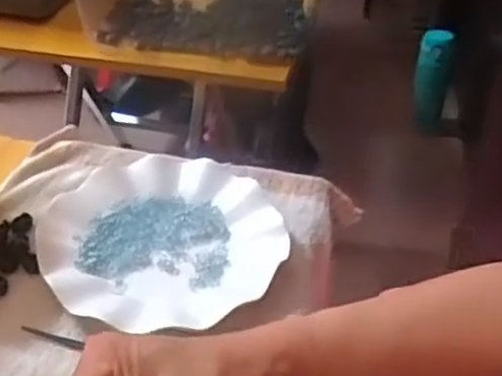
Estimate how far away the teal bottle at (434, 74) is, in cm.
141.4
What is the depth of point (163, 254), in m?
0.56
